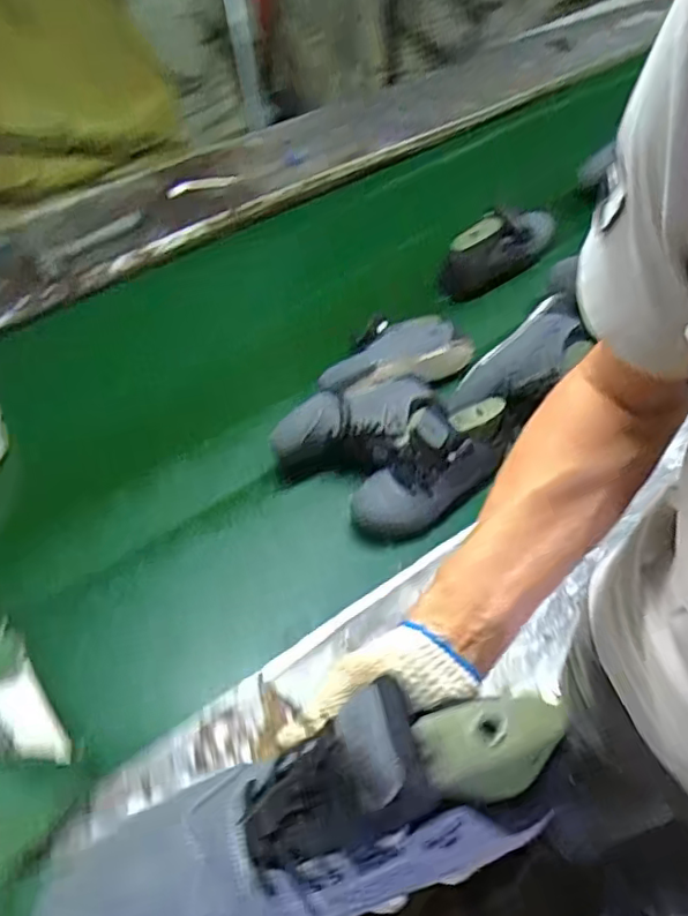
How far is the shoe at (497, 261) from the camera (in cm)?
119.5
